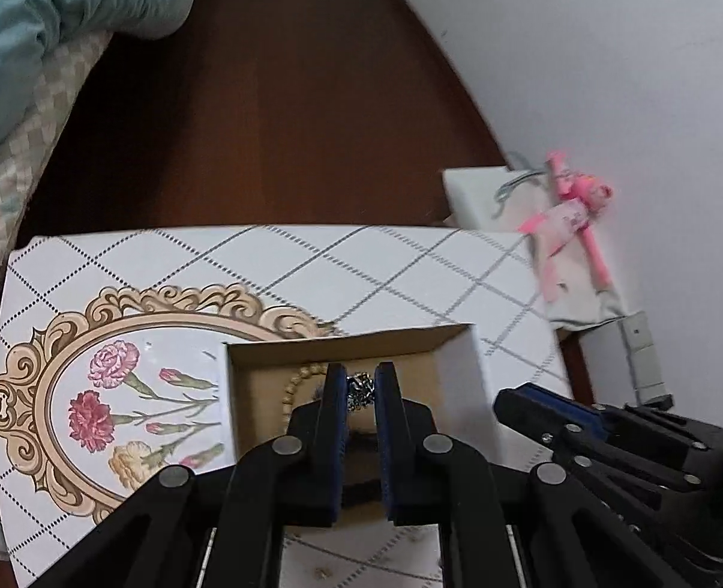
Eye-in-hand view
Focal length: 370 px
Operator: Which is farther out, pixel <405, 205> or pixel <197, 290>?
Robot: Comparing how far pixel <405, 205> and pixel <197, 290> are from the camera, the farther is pixel <405, 205>.
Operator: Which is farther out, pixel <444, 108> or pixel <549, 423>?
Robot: Comparing how far pixel <444, 108> and pixel <549, 423> are from the camera, the farther is pixel <444, 108>.
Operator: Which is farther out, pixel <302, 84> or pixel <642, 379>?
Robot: Comparing how far pixel <302, 84> and pixel <642, 379> are from the camera, the farther is pixel <302, 84>.
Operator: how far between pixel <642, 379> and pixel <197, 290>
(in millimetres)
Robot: The segment joining pixel <642, 379> and pixel <197, 290> has a length of 883 millimetres.
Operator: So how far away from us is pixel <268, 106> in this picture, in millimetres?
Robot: The estimated depth of pixel <268, 106> from the camera is 968 millimetres.
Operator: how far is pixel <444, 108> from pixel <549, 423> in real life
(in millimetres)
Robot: The segment joining pixel <549, 423> and pixel <444, 108> has a length of 1286 millimetres.
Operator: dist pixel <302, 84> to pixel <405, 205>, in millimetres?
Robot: The direct distance between pixel <302, 84> and pixel <405, 205> works out to 544 millimetres.
